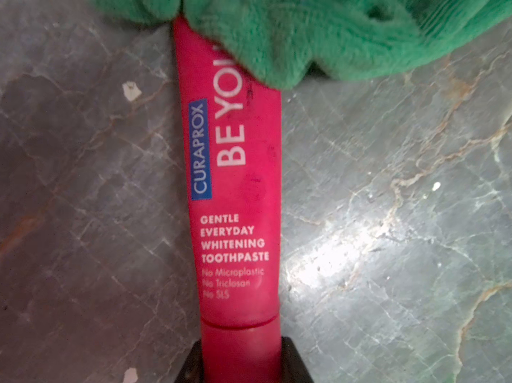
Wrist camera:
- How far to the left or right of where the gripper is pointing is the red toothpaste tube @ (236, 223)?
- Best guess: 0.2 centimeters to the left.
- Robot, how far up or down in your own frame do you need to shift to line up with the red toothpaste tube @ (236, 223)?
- Shift 5.0 centimeters up to line up.
